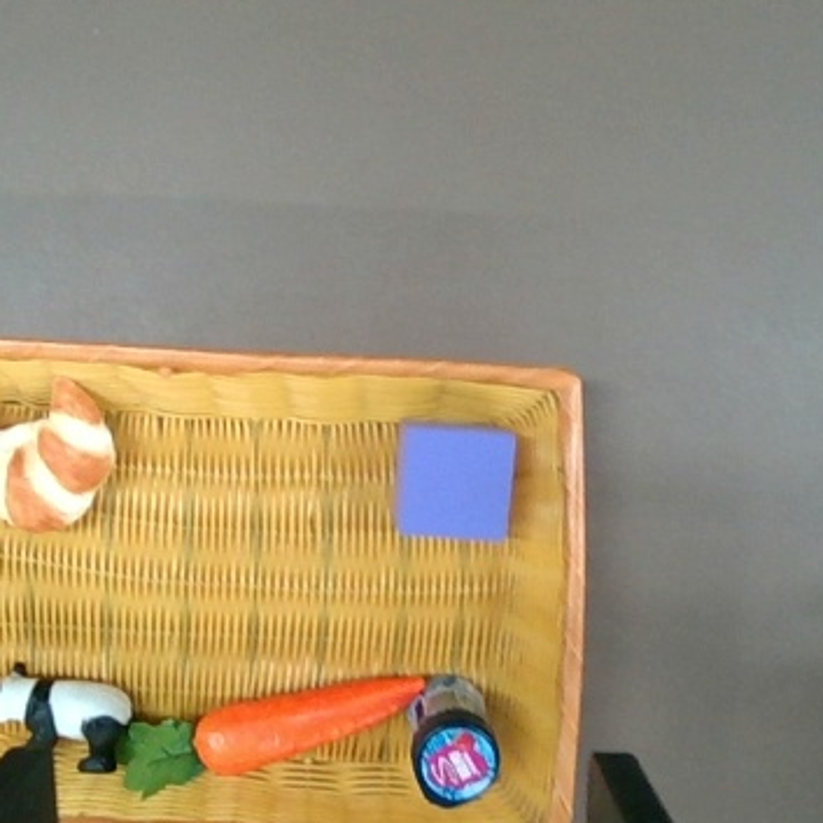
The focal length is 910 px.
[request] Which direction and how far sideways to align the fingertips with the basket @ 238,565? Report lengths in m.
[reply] 0.077 m left.
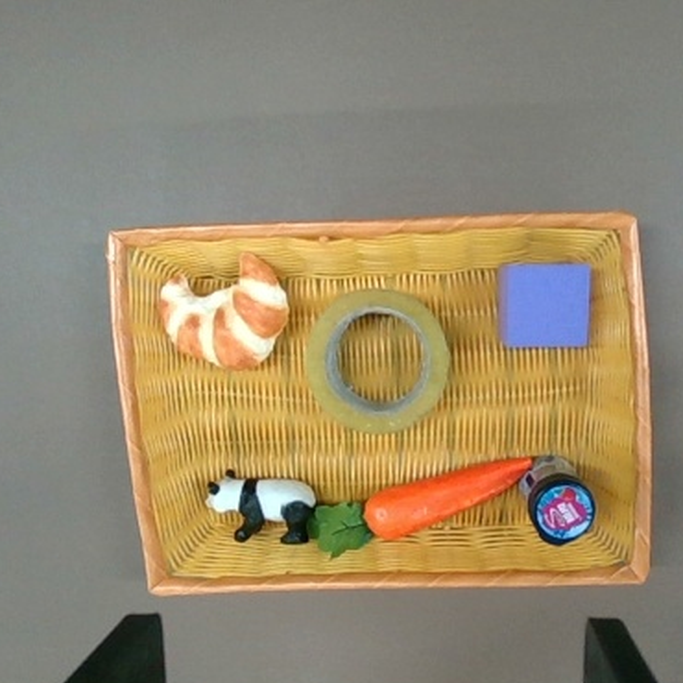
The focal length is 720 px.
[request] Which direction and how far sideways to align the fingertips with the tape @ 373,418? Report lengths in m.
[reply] 0.026 m left.
